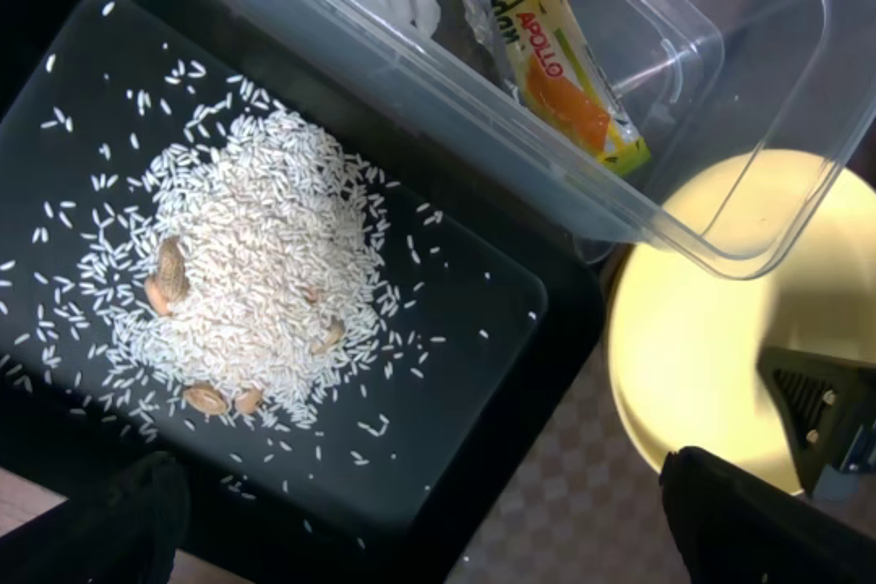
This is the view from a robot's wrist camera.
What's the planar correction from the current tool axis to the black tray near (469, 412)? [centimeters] Shift 2.5 centimeters right and 10.0 centimeters down.
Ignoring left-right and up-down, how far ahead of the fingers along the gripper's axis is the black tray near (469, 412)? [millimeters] That'd be 143 millimeters.
